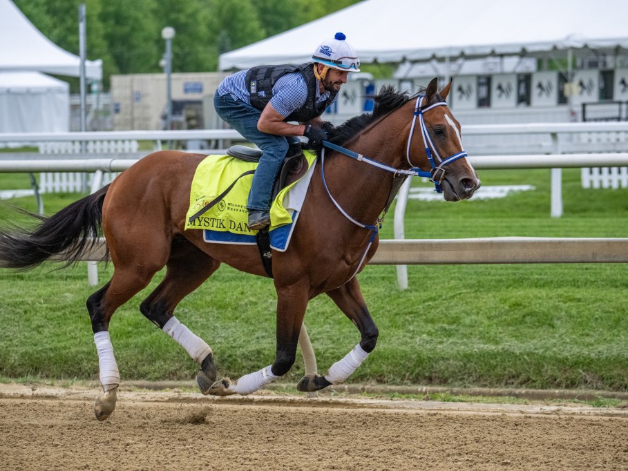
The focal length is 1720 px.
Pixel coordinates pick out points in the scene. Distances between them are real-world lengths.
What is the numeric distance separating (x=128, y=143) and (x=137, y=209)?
645 inches

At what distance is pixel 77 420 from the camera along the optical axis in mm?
10364

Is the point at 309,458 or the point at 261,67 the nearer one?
the point at 309,458

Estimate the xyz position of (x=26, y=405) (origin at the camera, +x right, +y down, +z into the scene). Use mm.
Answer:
(-1835, 1083, 10949)

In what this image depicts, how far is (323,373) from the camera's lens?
12.6m

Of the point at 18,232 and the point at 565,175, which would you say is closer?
the point at 18,232

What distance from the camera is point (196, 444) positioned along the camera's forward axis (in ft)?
30.5

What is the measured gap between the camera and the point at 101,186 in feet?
45.6

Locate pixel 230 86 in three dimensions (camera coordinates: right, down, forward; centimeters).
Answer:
(-53, -94, 1078)

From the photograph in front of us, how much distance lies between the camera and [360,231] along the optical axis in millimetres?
9907

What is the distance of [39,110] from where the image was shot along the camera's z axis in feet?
209

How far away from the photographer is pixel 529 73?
47.4 metres

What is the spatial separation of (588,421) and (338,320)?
390 cm

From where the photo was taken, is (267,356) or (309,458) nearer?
(309,458)

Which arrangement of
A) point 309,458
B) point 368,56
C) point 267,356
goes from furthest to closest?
point 368,56
point 267,356
point 309,458

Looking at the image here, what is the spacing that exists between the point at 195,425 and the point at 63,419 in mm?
855

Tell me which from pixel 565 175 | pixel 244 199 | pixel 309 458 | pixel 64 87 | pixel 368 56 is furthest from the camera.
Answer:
pixel 64 87

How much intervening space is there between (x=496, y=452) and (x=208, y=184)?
273cm

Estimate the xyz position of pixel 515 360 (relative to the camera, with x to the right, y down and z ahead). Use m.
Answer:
(1.43, 0.89, 12.22)

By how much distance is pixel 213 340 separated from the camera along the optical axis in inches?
519

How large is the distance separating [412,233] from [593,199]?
579 centimetres

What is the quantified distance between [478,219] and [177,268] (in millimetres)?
7434

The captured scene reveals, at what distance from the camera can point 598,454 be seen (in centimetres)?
880
